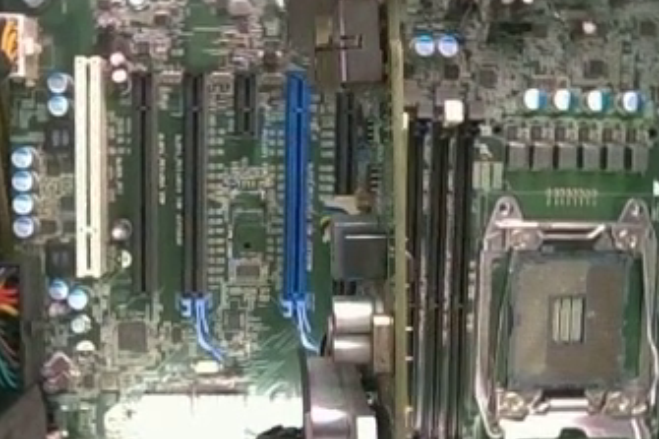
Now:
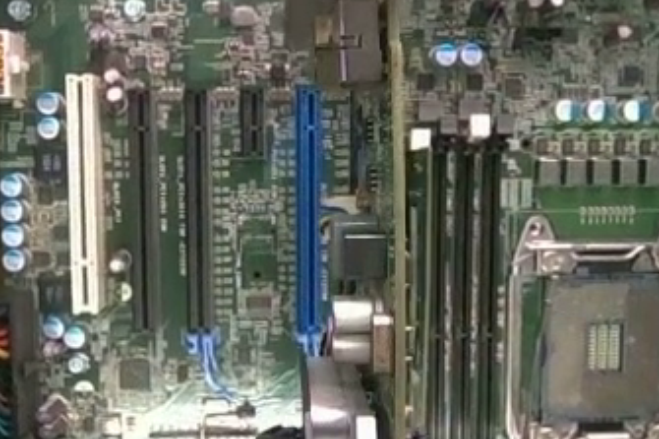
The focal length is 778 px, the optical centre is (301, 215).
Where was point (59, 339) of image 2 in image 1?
[64, 300]
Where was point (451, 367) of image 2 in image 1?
[425, 334]
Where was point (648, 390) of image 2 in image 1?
[607, 361]
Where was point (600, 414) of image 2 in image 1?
[563, 382]
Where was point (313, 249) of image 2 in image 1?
[299, 221]
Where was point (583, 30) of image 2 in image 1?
[552, 26]
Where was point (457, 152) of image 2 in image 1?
[433, 136]
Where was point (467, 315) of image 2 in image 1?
[440, 287]
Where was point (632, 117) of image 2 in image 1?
[595, 107]
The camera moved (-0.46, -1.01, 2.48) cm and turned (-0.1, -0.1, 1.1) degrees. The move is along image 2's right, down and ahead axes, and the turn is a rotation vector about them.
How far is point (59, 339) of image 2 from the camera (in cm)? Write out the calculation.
Match in image 1: (64, 300)
Lens distortion: small
Corrected for the turn = (64, 300) rotated by (0.1, 0.1, -1.1) degrees = (67, 303)
Parallax in y = 303 - 339 = -36 px
Pixels from centre = 303 - 215 = 88 px
Depth = (focal length * move down - pixels from centre * move ahead) / parallax = (778 * (-1.01) - 88 * 2.48) / (-36) = (-785.78 - 218.24) / (-36) = -1004.02 / (-36) = 27.9 cm
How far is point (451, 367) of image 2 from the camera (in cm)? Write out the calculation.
Match in image 1: (425, 334)
Lens distortion: small
Corrected for the turn = (425, 334) rotated by (0.1, 0.1, -1.1) degrees = (429, 330)
Parallax in y = 330 - 367 = -37 px
Pixels from centre = 330 - 215 = 115 px
Depth = (focal length * move down - pixels from centre * move ahead) / parallax = (778 * (-1.01) - 115 * 2.48) / (-37) = (-785.78 - 285.2) / (-37) = -1070.98 / (-37) = 28.9 cm
